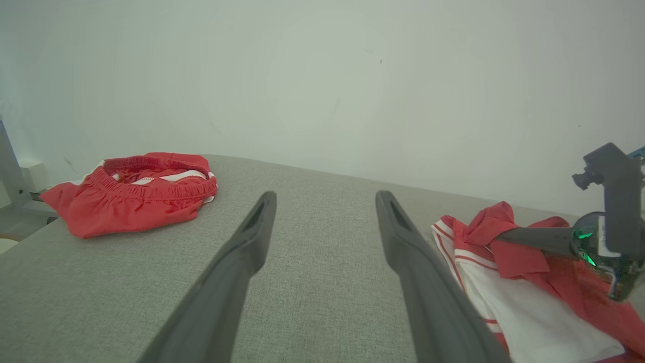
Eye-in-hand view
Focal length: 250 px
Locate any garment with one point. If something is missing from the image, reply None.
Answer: (509, 297)
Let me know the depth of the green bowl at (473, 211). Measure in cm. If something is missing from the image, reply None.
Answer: None
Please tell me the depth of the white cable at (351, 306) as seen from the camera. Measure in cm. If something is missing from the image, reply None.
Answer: None
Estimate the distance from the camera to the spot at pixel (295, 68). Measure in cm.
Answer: ~59.6 centimetres
